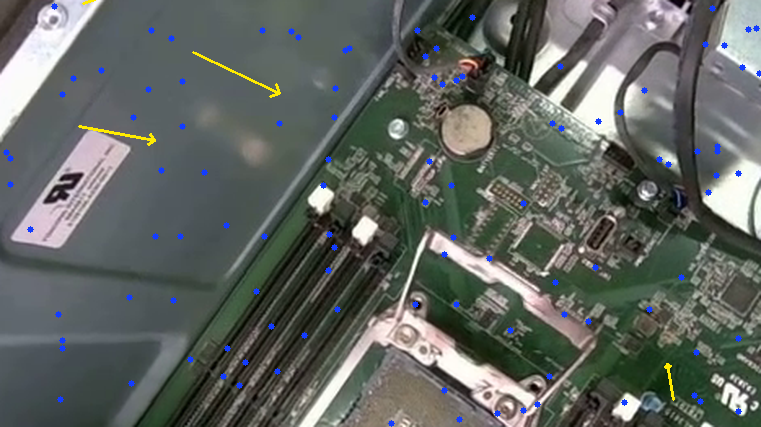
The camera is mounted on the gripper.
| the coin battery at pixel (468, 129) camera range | 25.0 cm |
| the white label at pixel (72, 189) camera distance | 14.6 cm |
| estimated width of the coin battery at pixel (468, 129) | 2.1 cm |
